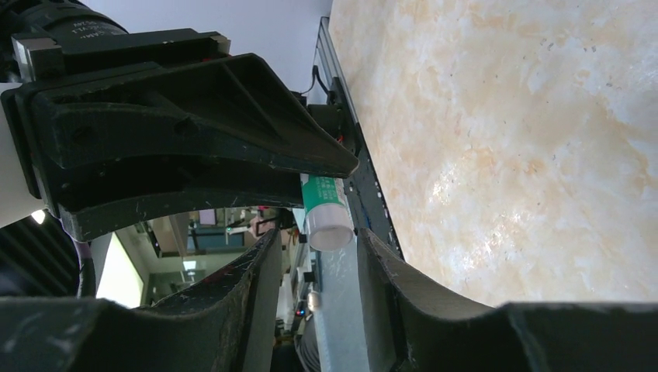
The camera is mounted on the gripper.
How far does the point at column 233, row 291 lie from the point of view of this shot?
That's 0.079 m.
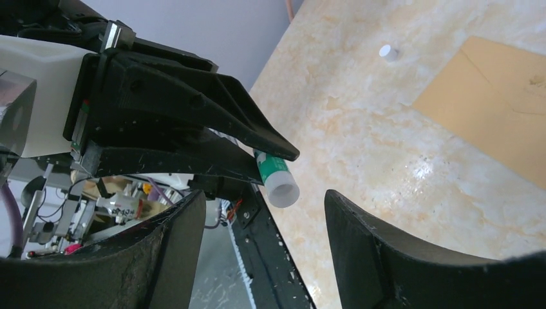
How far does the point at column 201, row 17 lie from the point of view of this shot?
That's 0.698 m.
